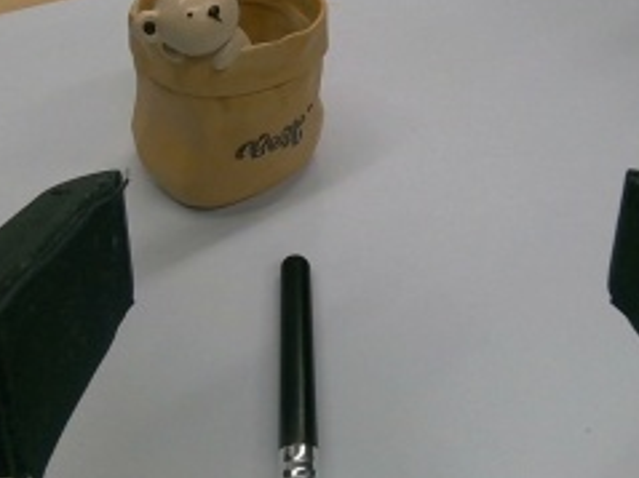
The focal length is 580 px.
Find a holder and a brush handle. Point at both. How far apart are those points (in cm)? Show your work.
Holder: pixel (231, 108), depth ≈ 21.8 cm
Brush handle: pixel (295, 359), depth ≈ 19.4 cm
Gap in the image plane ≈ 9.0 cm
Depth gap = 21.8 - 19.4 = 2.4 cm
Straight-line distance = √(gap in the image plane² + depth gap²) = √(9.0² + 2.4²) = 9.3 cm
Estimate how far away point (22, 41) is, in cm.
33.8
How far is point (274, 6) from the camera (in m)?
0.259
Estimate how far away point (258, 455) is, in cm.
18.0
